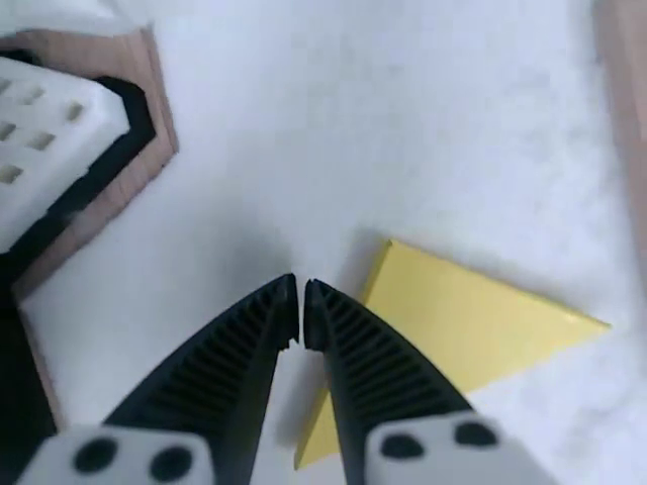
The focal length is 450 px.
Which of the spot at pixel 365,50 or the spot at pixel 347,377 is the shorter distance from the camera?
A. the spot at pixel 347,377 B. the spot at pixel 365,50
A
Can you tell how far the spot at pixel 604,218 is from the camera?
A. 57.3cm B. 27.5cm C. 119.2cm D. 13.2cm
D
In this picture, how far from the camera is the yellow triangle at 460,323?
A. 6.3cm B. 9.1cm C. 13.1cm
C
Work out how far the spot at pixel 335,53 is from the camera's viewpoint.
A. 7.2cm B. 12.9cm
B
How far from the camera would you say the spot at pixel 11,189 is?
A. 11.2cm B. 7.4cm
A
